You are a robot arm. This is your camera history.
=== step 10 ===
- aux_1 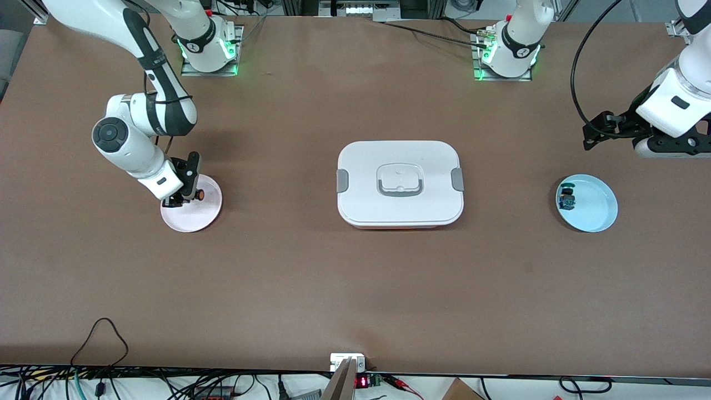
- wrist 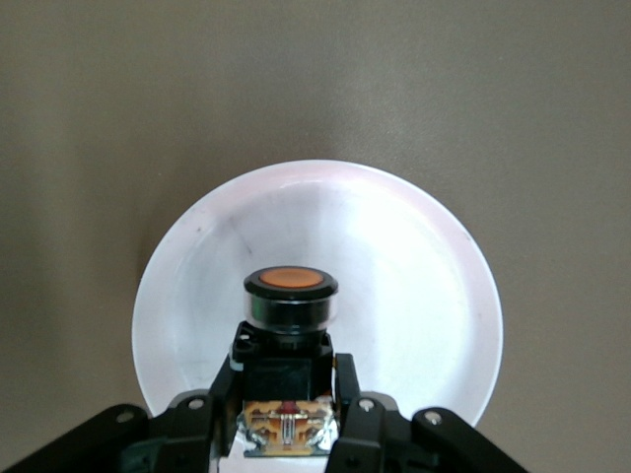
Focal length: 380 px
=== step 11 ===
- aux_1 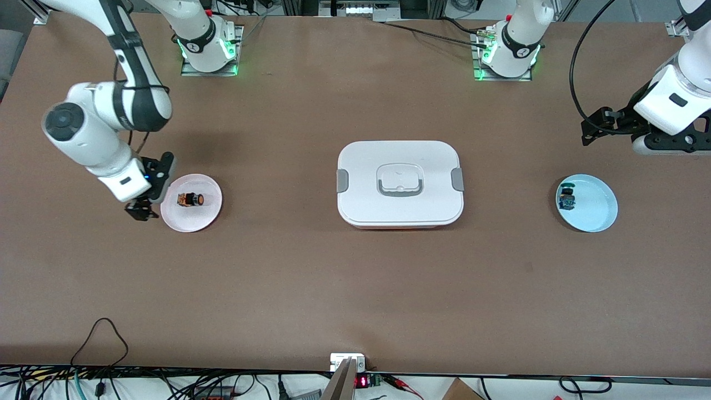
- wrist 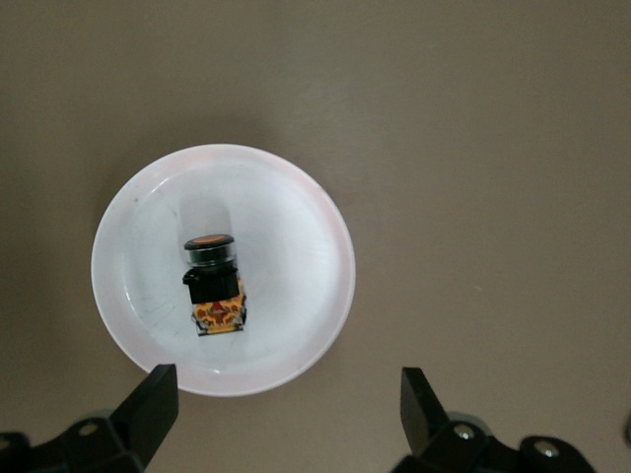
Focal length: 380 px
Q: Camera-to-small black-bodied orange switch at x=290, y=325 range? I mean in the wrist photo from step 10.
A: 0.132 meters
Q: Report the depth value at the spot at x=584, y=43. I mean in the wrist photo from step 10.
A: 0.185 meters
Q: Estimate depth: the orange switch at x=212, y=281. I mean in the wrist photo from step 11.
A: 0.257 meters
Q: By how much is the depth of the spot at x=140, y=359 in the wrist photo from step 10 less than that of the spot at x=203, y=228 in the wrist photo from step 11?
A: 0.089 meters
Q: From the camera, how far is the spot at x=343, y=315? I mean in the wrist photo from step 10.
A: 0.199 meters
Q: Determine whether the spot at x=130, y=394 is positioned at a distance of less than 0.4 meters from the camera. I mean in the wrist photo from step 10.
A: yes
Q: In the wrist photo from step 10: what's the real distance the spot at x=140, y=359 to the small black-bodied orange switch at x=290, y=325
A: 0.102 meters
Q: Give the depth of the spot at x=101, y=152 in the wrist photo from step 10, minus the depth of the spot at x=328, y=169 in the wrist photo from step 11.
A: -0.097 meters
